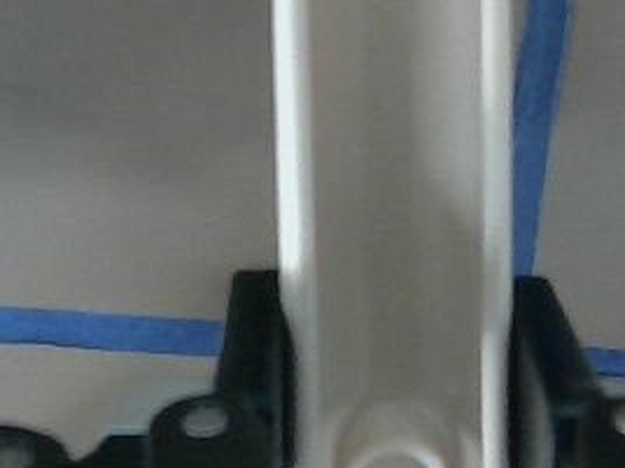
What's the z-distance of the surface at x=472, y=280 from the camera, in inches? 5.6 inches
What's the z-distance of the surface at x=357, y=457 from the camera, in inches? 5.7 inches
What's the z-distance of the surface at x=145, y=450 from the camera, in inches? 4.2 inches
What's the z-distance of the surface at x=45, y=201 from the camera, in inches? 9.1 inches
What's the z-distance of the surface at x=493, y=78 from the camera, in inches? 5.4 inches
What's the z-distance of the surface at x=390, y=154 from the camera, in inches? 5.6 inches
